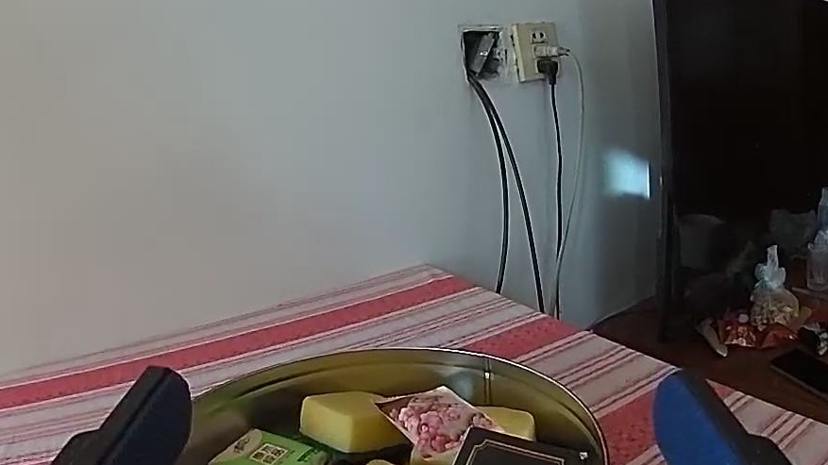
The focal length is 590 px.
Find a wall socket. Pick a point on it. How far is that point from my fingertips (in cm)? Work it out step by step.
Where the fingertips would meet: pixel (421, 367), depth ≈ 12.9 cm
Wall socket: pixel (532, 40), depth ≈ 80.6 cm
Forward = object depth - fingertip depth = 80.6 - 12.9 = 67.7 cm
Right of the fingertips ≈ 16.5 cm
Down from the fingertips ≈ -27.5 cm
Total distance = √(forward² + right² + down²) = √(67.7² + 16.5² + (-27.5)²) = 74.9 cm
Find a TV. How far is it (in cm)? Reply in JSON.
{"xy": [756, 65], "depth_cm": 81.0}
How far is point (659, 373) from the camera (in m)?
0.429
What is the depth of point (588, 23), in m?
0.863
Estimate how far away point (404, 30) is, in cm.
71.2
